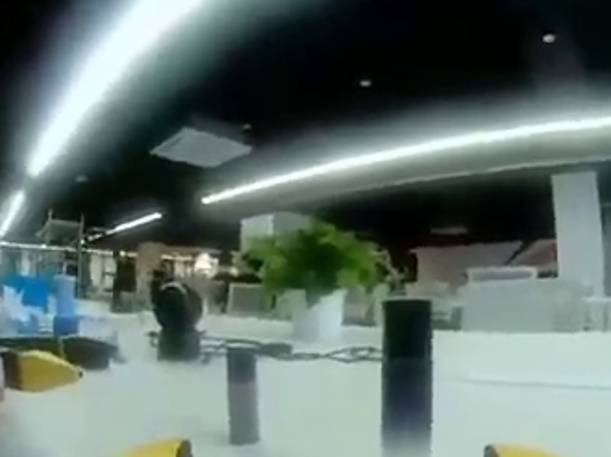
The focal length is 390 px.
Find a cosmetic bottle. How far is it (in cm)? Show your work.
Location: (404, 395)
Edge pixels: (383, 395), (433, 396)
Size in pixels = √((433 - 383)² + (396 - 395)²) = 50 px
Actual size ≈ 3.0 cm
Depth = focal length × actual size / size in pixels = 390 × 3.0 / 50 = 23.4 cm
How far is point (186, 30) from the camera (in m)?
2.204
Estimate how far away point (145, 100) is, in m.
2.949
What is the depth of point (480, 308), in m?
1.473
